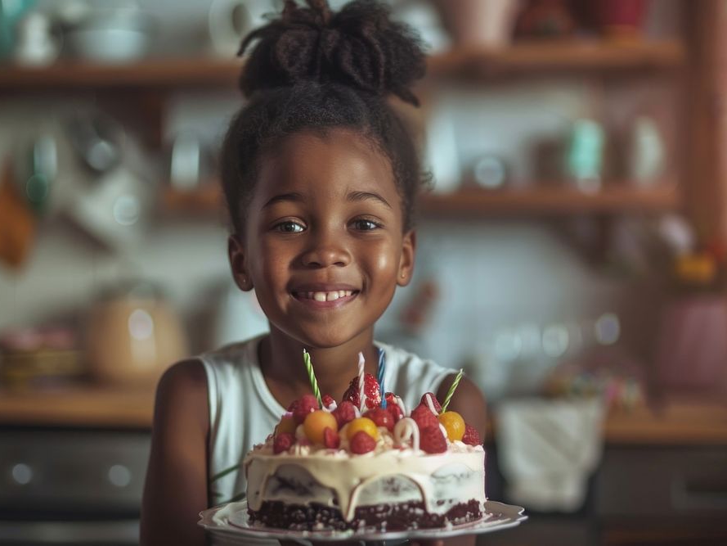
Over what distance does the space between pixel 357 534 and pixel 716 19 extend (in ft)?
7.36

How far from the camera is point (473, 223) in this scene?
9.66 feet

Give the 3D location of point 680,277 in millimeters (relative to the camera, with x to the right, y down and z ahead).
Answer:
(825, 11, 2617)

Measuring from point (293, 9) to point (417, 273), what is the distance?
5.49 feet

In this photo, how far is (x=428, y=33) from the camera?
2.70m

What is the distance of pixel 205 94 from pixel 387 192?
200cm

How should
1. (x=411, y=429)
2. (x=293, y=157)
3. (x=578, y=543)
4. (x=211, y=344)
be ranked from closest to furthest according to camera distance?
(x=411, y=429), (x=293, y=157), (x=578, y=543), (x=211, y=344)

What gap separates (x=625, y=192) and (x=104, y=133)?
151 cm

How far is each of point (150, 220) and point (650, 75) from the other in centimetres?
153

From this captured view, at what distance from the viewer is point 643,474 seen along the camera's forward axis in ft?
7.50

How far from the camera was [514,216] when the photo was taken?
291 cm

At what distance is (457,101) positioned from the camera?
2.92 meters

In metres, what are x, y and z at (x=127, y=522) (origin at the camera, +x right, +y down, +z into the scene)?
(-0.56, 0.59, 2.38)

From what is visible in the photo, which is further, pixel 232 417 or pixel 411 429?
pixel 232 417

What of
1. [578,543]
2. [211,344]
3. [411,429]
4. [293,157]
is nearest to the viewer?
[411,429]

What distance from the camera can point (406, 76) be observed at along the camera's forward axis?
128 centimetres

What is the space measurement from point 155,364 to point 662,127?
1565mm

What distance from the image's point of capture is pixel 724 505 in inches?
89.7

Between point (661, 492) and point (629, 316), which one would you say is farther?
point (629, 316)

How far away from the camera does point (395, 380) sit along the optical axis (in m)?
1.29

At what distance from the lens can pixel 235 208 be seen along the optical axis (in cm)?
129

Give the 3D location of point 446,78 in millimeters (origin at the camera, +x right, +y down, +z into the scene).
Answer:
(238, -561, 2904)

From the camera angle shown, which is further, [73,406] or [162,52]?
[162,52]
